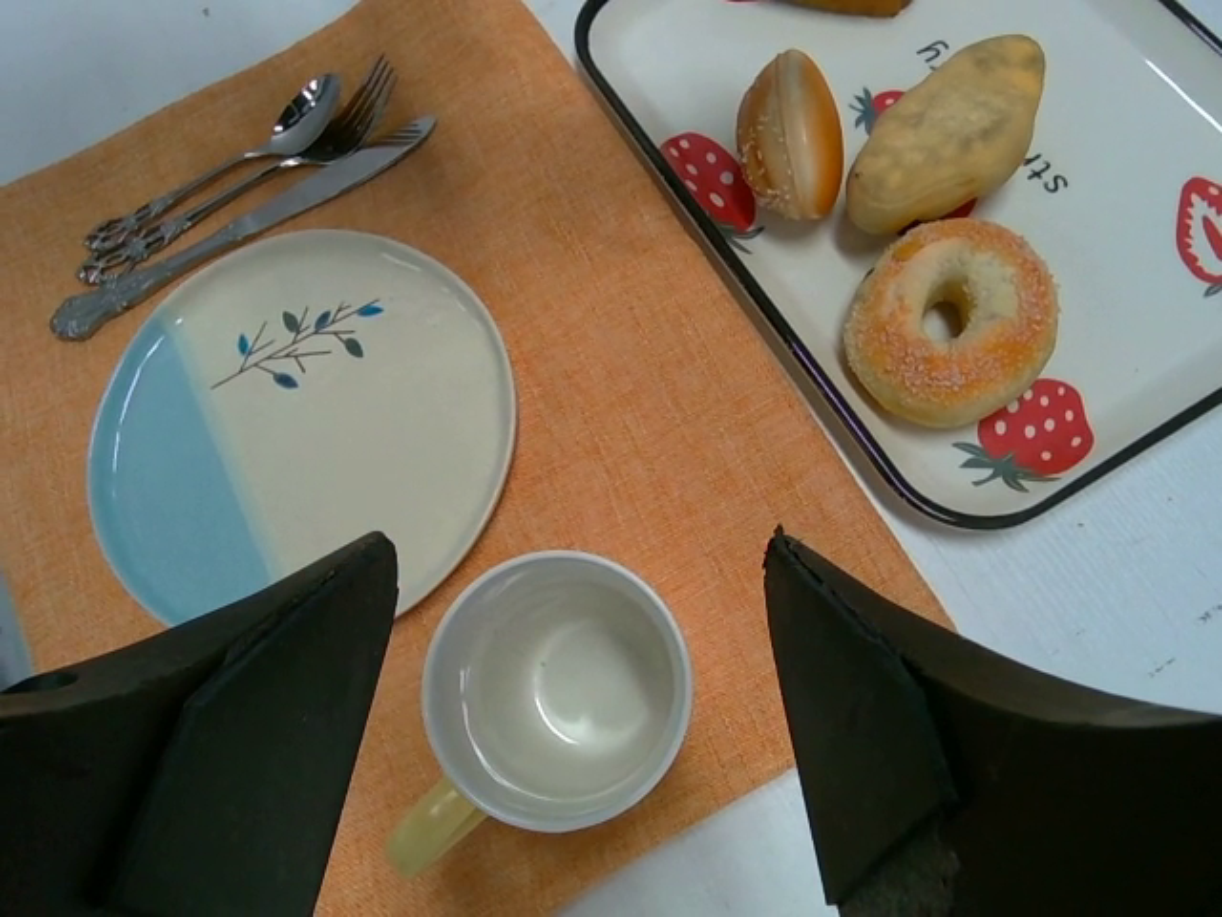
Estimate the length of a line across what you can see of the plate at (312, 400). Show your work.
Real size ~ 20.8 cm
Edge pixels: (93, 435), (514, 413)
Size in the image = sqrt((514 - 93)**2 + (435 - 413)**2) = 422 px
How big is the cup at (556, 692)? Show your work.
Real size ~ 7.9 cm
Edge pixels: (529, 828), (584, 555)
Size in the image = sqrt((584 - 529)**2 + (828 - 555)**2) = 278 px
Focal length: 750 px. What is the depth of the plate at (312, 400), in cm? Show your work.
Distance from the camera = focal length * real size / size in the image = 750 * 20.8 / 422 = 37.0 cm
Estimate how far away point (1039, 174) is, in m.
0.37
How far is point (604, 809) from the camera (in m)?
0.21
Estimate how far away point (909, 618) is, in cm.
10.2
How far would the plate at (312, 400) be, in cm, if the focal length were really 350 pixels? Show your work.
Distance from the camera = focal length * real size / size in the image = 350 * 20.8 / 422 = 17.3 cm
